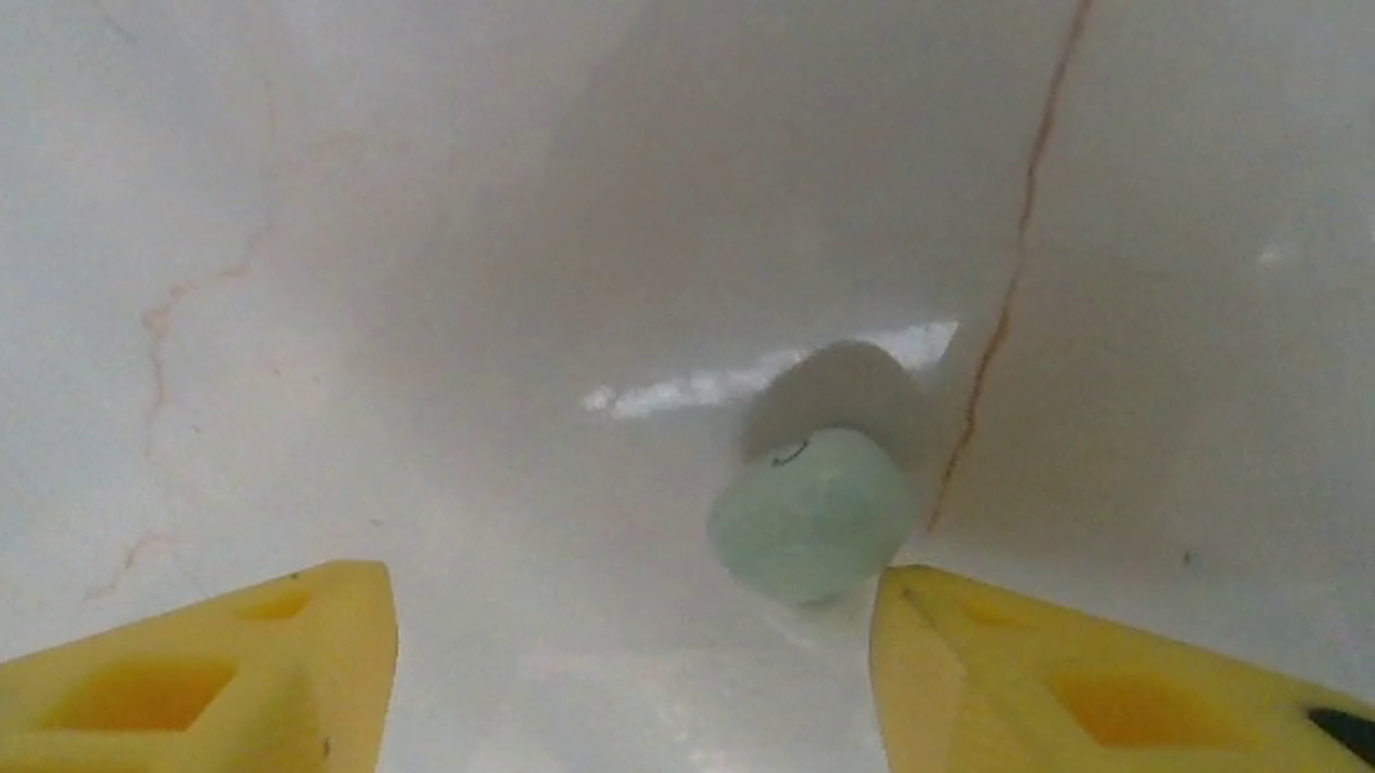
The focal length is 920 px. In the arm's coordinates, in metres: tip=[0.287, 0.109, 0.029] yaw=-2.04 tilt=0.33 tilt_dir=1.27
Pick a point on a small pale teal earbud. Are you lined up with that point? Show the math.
Small pale teal earbud: pixel (821, 511)
Going straight down, the gripper lands at: (681, 495)
Error right in the image ≈ 0.016 m
Error up in the image ≈ 0.012 m
Image right, in the arm's axes = (cos(yaw), sin(yaw)) = (cos(-2.04), sin(-2.04)) = (-0.452, -0.892)
Image up, in the arm's axes = (-sin(yaw), cos(yaw)) = (0.892, -0.452)
Move = error right · image right + error up · image up = 0.016 · (-0.452, -0.892) + 0.012 · (0.892, -0.452) = (0.003, -0.020) m
Goal = tip + move = (0.287, 0.109) + (0.003, -0.020) = (0.290, 0.089) m
Distance to move = √(0.003² + (-0.020)²) = 0.02022 m
Lined up (within 0.02 m)? 0.02022 ≥ 0.02, so no
